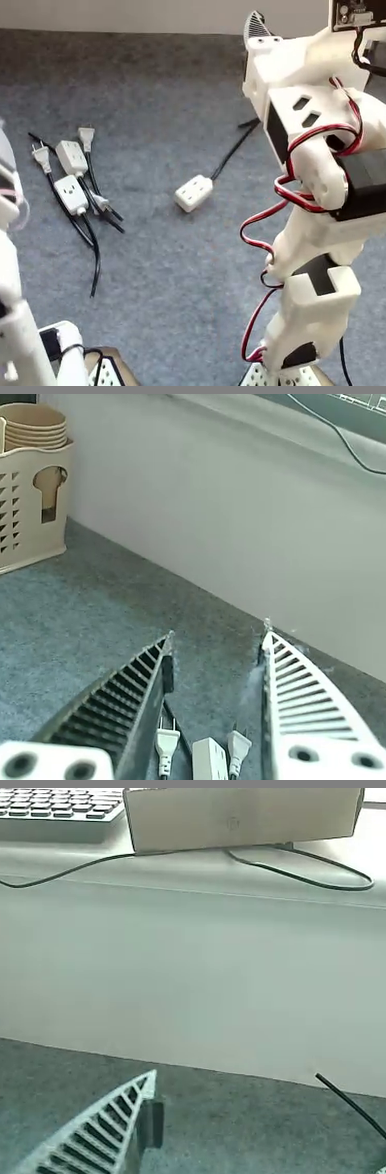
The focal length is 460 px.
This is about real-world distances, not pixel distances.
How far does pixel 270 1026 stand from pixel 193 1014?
8.4 cm

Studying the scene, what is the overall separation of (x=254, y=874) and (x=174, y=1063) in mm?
281

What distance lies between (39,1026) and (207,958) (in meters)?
0.255

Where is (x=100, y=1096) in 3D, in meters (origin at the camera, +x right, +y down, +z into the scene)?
(-0.107, 0.133, 0.534)

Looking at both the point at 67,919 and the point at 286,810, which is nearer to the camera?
the point at 286,810

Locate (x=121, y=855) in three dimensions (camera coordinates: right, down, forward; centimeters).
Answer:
(-5.9, -10.5, 39.3)

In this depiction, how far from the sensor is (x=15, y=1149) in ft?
1.565

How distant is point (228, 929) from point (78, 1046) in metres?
0.273

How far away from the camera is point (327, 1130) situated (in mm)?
487

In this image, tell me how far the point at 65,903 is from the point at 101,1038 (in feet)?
0.609

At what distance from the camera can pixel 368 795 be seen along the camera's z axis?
0.465m

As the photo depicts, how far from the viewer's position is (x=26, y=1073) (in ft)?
1.854

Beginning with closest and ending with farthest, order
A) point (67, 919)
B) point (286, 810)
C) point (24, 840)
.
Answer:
point (286, 810) < point (24, 840) < point (67, 919)

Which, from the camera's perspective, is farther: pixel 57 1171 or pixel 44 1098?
pixel 44 1098

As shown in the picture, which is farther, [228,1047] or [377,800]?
[228,1047]

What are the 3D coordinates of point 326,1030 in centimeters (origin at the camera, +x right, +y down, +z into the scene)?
(14.0, 5.2, 48.1)

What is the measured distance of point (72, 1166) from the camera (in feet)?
0.298

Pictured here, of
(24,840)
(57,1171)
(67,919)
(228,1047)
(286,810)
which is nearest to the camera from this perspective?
(57,1171)

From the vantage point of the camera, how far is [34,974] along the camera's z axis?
534mm

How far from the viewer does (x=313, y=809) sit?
368 mm

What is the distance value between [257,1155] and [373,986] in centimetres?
20.4

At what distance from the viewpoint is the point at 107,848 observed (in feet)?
1.332

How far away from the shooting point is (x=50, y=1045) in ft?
1.983
